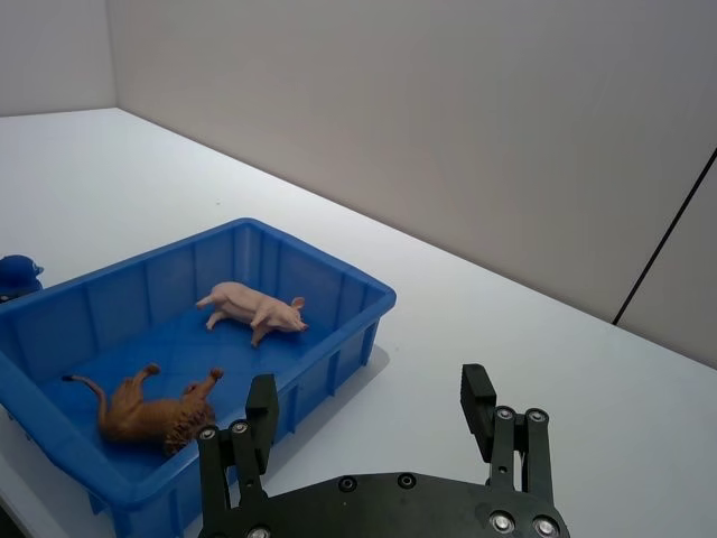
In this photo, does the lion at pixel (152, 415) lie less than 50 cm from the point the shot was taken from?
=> yes
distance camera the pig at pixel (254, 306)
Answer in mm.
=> 388 mm
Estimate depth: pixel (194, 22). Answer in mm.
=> 700 mm
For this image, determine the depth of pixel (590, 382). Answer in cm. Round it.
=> 41 cm
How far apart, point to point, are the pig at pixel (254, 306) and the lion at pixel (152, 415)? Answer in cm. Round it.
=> 13 cm
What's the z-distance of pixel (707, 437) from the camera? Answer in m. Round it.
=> 0.38 m
